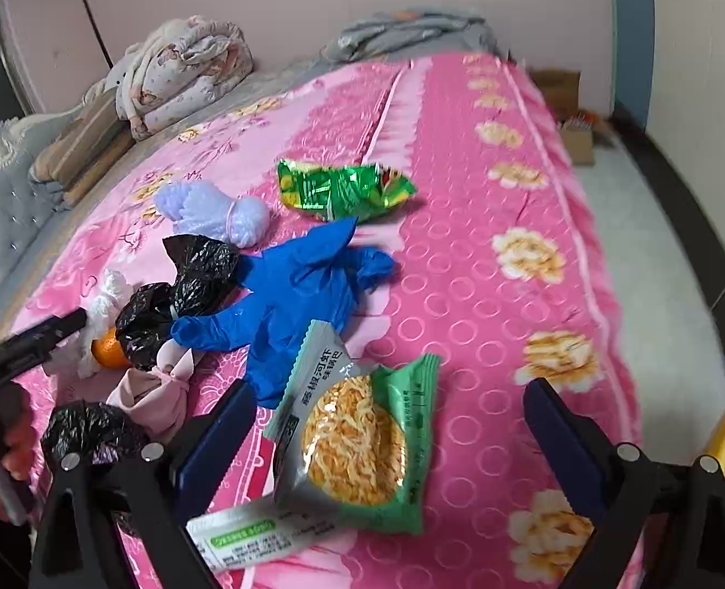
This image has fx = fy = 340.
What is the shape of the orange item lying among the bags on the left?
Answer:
The orange item appears to be round.
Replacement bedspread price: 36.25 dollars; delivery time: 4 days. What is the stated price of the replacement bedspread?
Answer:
36.25 dollars
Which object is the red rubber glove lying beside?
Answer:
The glove is blue, not red.
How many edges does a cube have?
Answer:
A cube has twelve edges.
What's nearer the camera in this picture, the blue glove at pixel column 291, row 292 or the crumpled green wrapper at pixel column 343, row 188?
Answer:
I'd say the blue glove.
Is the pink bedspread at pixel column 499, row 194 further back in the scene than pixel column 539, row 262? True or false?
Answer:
true
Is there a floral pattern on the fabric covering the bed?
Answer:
Yes, there is.
